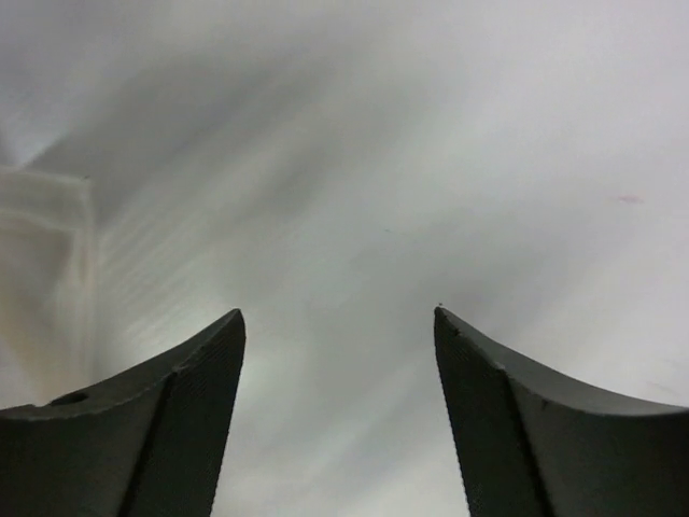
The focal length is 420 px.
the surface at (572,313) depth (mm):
209
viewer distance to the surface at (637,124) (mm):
204
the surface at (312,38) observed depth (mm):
182
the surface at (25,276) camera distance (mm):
178
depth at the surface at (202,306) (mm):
188
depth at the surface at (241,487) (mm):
197
